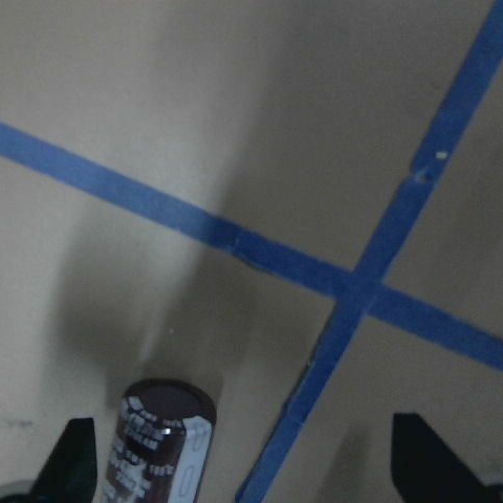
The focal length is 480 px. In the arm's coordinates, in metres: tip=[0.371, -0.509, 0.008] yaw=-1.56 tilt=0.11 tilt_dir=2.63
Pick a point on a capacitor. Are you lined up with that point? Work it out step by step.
Capacitor: at (165, 427)
Spot straight below the gripper: (238, 409)
Gap right in the picture ~ -0.023 m
Gap up in the picture ~ 0.009 m (as if seen from straight overhead; perspective puts the point's pixel below the landing spot)
Picture right, in the arm's axes = (cos(yaw), sin(yaw)) = (cos(-1.56), sin(-1.56)) = (0.011, -1.000)
Picture up, in the arm's axes = (-sin(yaw), cos(yaw)) = (1.000, 0.011)
Move = gap right * picture right + gap up * picture up = -0.023 * (0.011, -1.000) + 0.009 * (1.000, 0.011) = (0.009, 0.023) m
New position = tip + move = (0.371, -0.509) + (0.009, 0.023) = (0.380, -0.486) m
Distance to move = sqrt(0.009**2 + 0.023**2) = 0.025 m
Lined up (within 0.02 m)? 0.025 >= 0.02, so no
